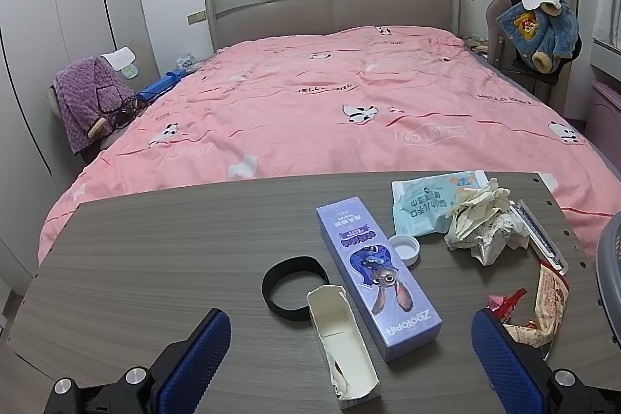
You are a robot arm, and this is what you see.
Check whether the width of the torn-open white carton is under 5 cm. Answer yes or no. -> yes
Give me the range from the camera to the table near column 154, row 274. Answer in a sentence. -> The range from the camera to the table is 27.6 cm.
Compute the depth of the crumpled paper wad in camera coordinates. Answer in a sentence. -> The z-distance from the camera to the crumpled paper wad is 24.0 cm.
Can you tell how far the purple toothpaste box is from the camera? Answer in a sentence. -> From the viewpoint of this photo, the purple toothpaste box is 22.5 cm away.
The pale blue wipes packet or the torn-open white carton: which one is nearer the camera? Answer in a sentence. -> In this photo, of the pale blue wipes packet and the torn-open white carton, the one closer to the camera is the torn-open white carton.
